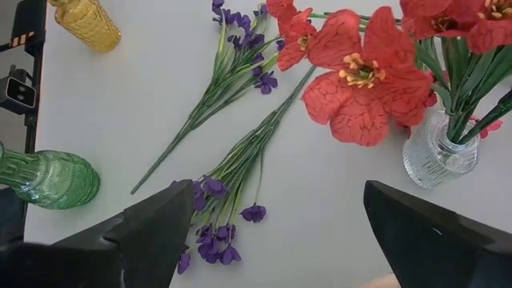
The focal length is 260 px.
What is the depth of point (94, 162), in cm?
38.6
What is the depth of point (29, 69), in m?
0.494
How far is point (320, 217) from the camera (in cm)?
29.7
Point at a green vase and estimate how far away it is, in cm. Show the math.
Position in the image: (52, 178)
Edges: (42, 207), (52, 151)
Size in pixels = √((52 − 42)² + (207 − 151)²) = 57 px
True size ≈ 6.8 cm
Depth = focal length × true size / size in pixels = 260 × 6.8 / 57 = 31.0 cm
